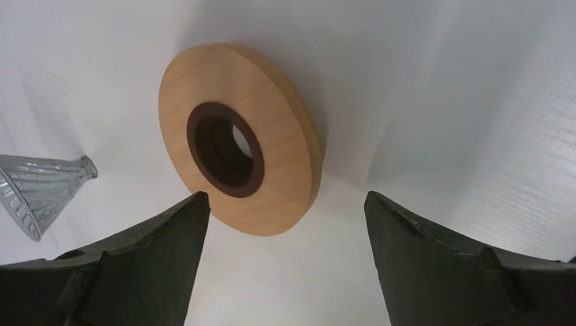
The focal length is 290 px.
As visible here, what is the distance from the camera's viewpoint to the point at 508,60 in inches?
4.19

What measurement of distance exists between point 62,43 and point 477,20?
34.3cm

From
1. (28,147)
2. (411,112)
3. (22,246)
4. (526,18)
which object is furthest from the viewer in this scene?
(22,246)

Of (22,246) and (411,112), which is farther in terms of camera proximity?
(22,246)

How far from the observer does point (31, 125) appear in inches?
17.15

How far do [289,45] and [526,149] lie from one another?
0.115m

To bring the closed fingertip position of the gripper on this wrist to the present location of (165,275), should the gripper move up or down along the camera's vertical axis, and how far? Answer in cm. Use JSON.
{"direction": "down", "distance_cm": 2.0}

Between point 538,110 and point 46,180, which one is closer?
point 538,110

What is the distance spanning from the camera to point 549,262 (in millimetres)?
65

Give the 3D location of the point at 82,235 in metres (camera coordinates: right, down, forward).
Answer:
(-0.381, 0.132, 0.530)

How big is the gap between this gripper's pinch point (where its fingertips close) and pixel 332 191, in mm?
37

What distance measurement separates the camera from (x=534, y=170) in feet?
0.380

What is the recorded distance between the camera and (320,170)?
0.507 feet

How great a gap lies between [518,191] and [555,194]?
0.46 inches

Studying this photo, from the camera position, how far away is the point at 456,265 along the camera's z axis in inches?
2.69

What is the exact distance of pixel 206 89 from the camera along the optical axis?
157 mm

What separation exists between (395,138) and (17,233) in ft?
2.711

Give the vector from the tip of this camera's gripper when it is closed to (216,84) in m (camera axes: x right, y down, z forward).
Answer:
(-0.037, -0.058, 0.002)

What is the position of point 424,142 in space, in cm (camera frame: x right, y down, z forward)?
(6.2, -0.9, 13.5)

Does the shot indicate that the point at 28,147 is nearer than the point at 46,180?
No

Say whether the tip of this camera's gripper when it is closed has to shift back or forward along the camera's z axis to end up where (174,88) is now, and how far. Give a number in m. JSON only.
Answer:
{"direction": "forward", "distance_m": 0.022}

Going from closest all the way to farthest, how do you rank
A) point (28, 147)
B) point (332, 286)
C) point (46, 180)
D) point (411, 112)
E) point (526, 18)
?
point (526, 18)
point (411, 112)
point (332, 286)
point (46, 180)
point (28, 147)

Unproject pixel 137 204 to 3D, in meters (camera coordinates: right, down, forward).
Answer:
(-0.178, 0.048, 0.339)

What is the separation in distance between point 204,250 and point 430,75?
0.259m

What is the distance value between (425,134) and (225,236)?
0.632 feet

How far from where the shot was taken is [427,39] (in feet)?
0.384

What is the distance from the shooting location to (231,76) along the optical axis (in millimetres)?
144
